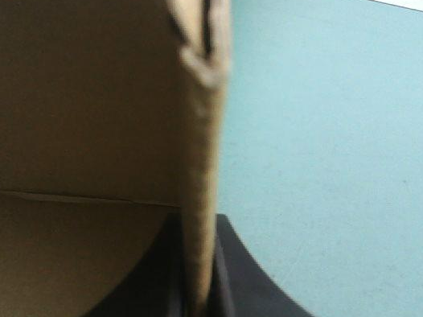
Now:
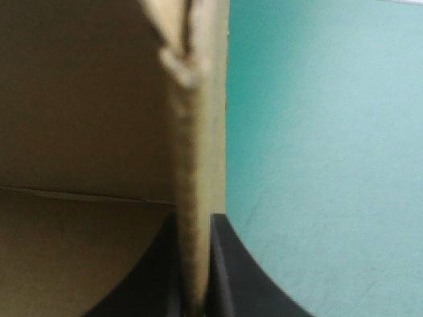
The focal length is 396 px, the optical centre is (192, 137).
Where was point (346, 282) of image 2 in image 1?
hidden
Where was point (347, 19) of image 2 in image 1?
[256, 5]
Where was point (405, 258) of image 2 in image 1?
[302, 256]
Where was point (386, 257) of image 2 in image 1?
[283, 255]
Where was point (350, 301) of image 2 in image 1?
hidden
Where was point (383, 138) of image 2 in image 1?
[285, 130]
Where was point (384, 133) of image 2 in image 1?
[286, 124]
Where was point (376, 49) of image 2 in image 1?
[282, 37]
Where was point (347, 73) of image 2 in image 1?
[253, 61]
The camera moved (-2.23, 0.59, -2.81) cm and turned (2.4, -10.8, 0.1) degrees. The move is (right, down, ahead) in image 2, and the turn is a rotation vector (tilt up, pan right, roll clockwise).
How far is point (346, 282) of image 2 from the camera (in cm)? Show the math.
In image 1: hidden, so can't triangulate
Depth ~ 23.9 cm
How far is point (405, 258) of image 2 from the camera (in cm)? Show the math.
In image 1: (302, 256)
Lens distortion: small
With the camera's turn undone = (302, 256) rotated by (-2.4, 10.8, -0.1) degrees = (390, 284)
Disparity in y = 284 - 258 = 26 px
Pixels from centre = 284 - 137 = 147 px
Depth = (focal length * move down - pixels from centre * move ahead) / disparity = (396 * 0.59 - 147 * (-2.81)) / 26 = (233.64 - (-413.07)) / 26 = 646.71 / 26 = 24.9 cm
